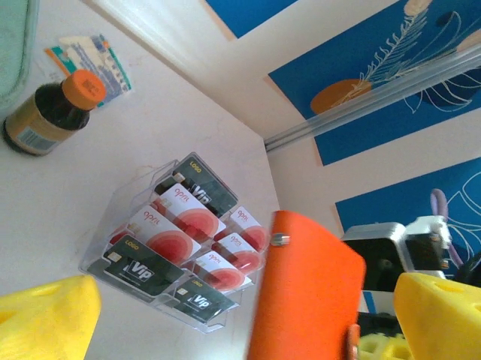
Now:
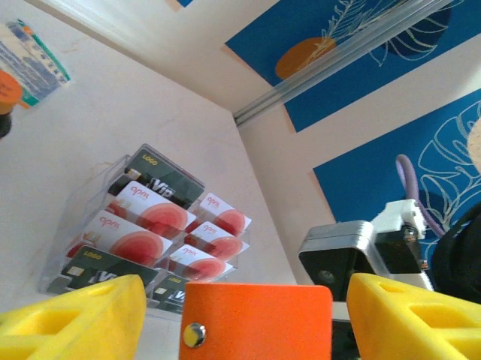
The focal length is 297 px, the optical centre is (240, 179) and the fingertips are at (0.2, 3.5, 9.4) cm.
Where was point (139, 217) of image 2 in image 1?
[176, 217]
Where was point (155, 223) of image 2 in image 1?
[189, 226]
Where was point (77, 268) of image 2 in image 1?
[116, 254]
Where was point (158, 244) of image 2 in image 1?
[188, 246]
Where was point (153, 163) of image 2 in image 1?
[198, 170]
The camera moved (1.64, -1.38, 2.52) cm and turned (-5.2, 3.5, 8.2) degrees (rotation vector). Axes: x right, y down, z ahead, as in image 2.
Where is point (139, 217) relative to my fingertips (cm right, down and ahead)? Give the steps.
Same point in image 1: (176, 217)
Lens distortion: small
Without the rotation = (176, 217) rotated by (5.2, -3.5, -8.2) degrees = (162, 200)
Shift in x = 162 - 139 = 23 px
Pixels from centre = 162 - 240 = -78 px
Depth = (focal length * move right - pixels from centre * move ahead) / shift = (297 * 1.64 - (-78) * 2.52) / 23 = (487.08 - (-196.56)) / 23 = 683.64 / 23 = 29.7 cm
Right of the camera = (x - centre x) * depth / focal length = (139 - 240) * 29.7 / 297 = -10.1 cm
Down from the camera = (y - centre y) * depth / focal length = (217 - 179) * 29.7 / 297 = 3.8 cm
From the fingertips = (right, down, depth) - fingertips = (-10.1, 3.8, 29.7) - (0.2, 3.5, 9.4) = (-10.3, 0.3, 20.3) cm
Is that point where the fingertips would close? no
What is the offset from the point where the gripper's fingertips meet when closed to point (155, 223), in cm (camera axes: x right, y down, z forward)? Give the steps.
Same point in image 1: (189, 226)
Lens distortion: small
Without the rotation = (189, 226) rotated by (5.2, -3.5, -8.2) degrees = (176, 207)
Shift in x = 176 - 155 = 21 px
Pixels from centre = 176 - 240 = -64 px
Depth = (focal length * move right - pixels from centre * move ahead) / shift = (297 * 1.64 - (-64) * 2.52) / 21 = (487.08 - (-161.28)) / 21 = 648.36 / 21 = 30.9 cm
Right of the camera = (x - centre x) * depth / focal length = (155 - 240) * 30.9 / 297 = -8.8 cm
Down from the camera = (y - centre y) * depth / focal length = (223 - 179) * 30.9 / 297 = 4.6 cm
From the fingertips = (right, down, depth) - fingertips = (-8.8, 4.6, 30.9) - (0.2, 3.5, 9.4) = (-9.0, 1.1, 21.5) cm
Is that point where the fingertips would close? no
